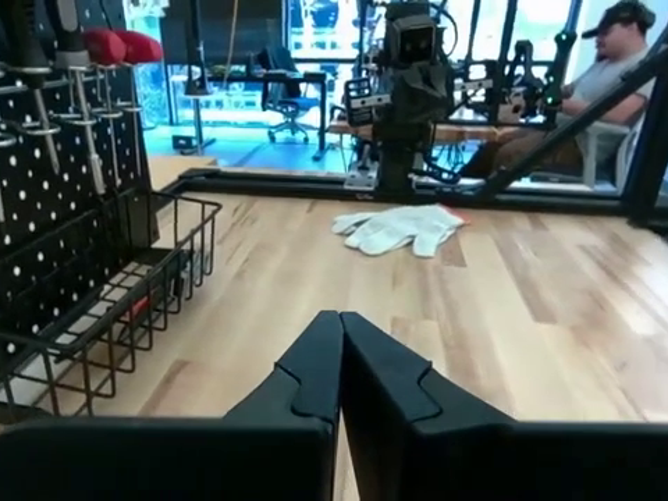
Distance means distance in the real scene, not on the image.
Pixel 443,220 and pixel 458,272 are 11.2 cm apart.
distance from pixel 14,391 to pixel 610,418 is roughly 37.8 cm
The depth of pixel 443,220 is 53.6 cm.
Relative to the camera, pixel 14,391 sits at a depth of 27.1 cm.
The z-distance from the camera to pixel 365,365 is 7.7 cm.
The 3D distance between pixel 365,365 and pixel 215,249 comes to 40.6 cm.
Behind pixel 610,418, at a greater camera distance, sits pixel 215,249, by 16.9 cm.
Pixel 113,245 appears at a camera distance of 39.8 cm.
